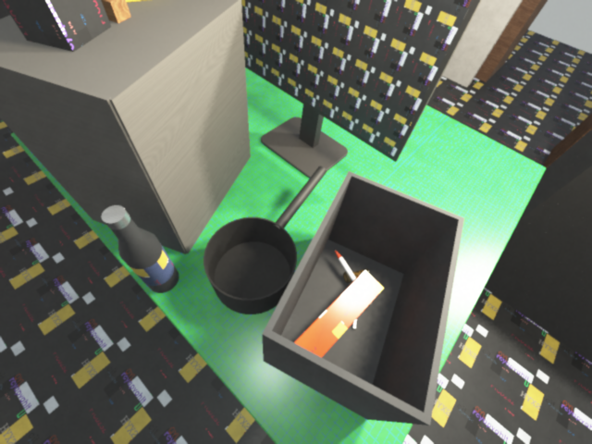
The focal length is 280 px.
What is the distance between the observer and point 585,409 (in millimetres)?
1154

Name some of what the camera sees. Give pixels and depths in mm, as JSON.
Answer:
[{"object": "bottle", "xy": [141, 251], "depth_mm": 443}, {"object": "pot", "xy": [255, 257], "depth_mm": 621}, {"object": "monitor", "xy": [351, 68], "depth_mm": 580}, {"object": "box", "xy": [339, 314], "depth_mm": 506}]

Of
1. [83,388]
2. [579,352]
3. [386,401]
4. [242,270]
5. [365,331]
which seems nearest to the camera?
[386,401]

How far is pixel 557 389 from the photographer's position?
3.888 feet

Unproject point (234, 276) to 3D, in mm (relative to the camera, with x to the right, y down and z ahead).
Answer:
(-128, 113, 593)

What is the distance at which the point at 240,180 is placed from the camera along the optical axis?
742 millimetres

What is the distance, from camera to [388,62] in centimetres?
52.0

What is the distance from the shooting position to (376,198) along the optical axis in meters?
0.497

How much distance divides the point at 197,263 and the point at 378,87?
0.517 m

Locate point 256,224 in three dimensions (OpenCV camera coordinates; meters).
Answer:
(-0.081, 0.005, 0.586)

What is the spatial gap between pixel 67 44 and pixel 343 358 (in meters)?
0.621

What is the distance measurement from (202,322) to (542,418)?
55.79 inches

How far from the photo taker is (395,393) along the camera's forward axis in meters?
0.394

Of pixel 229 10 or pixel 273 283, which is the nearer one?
pixel 229 10

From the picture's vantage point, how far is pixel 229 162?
66.9cm

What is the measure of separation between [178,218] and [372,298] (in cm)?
39.0

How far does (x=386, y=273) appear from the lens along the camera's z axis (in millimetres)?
629

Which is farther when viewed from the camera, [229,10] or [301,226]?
[301,226]
